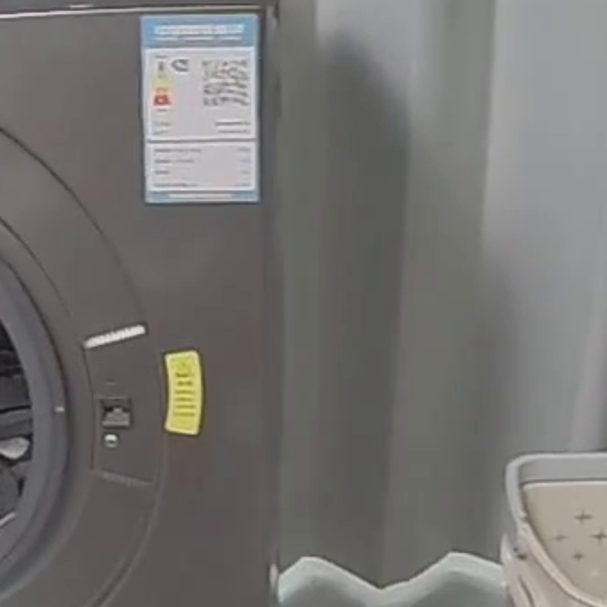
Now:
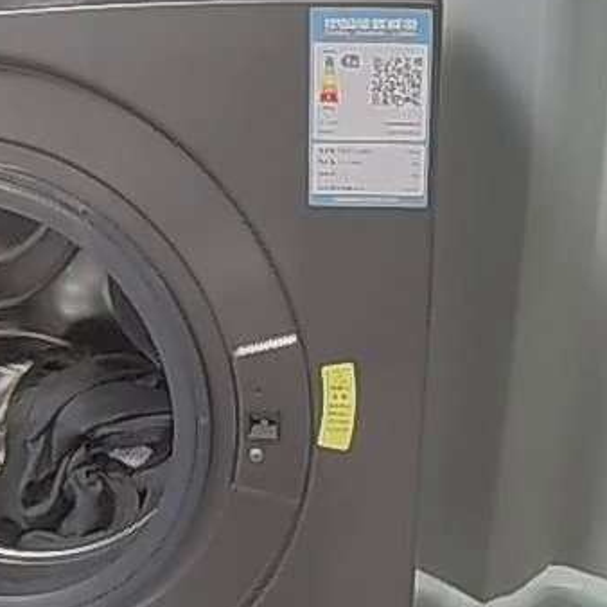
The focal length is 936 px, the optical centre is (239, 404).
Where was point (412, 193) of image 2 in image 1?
[243, 188]
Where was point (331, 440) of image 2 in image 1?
[180, 425]
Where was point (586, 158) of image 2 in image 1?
[468, 154]
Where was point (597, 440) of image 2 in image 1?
[489, 428]
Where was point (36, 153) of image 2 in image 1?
out of view
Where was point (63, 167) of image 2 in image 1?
out of view
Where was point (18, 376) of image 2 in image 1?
out of view
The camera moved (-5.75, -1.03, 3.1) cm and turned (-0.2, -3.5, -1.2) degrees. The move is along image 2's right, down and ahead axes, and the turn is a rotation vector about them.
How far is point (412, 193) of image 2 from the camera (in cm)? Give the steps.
Match in image 1: (243, 188)
Lens distortion: small
Without the rotation = (243, 188) rotated by (0.2, 3.5, 1.2) degrees = (305, 185)
Disparity in x = 305 − 412 = -107 px
Pixels from centre = 305 − 239 = 66 px
Depth = (focal length × move right − pixels from centre × move ahead) ÷ disparity = (936 × (-5.75) − 66 × 3.1) ÷ (-107) = (-5382 − 204.6) ÷ (-107) = -5586.6 ÷ (-107) = 52.2 cm
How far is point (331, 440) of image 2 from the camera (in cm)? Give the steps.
Match in image 1: (180, 425)
Lens distortion: small
Without the rotation = (180, 425) rotated by (0.2, 3.5, 1.2) degrees = (237, 421)
Disparity in x = 237 − 331 = -94 px
Pixels from centre = 237 − 239 = -2 px
Depth = (focal length × move right − pixels from centre × move ahead) ÷ disparity = (936 × (-5.75) − (-2) × 3.1) ÷ (-94) = (-5382 − (-6.2)) ÷ (-94) = -5375.8 ÷ (-94) = 57.2 cm
